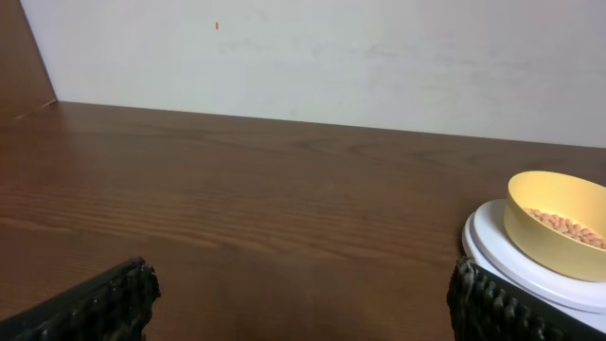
Lateral shift needed to align the end effector with the bowl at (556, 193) in centimetres? Tell me briefly. Answer: Something like 27 cm to the right.
Specify the displacement of the fingertips to the scale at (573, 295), resolved along the gripper's left-right, up-down and forward-back axes. (Unit: centimetres) Tell me briefly. Answer: 22 cm to the right, 13 cm down and 11 cm forward.
Along the tool's pointing axis, how far past the tip is the bowl in centimetres? Tell me briefly. Answer: 21 cm or so.
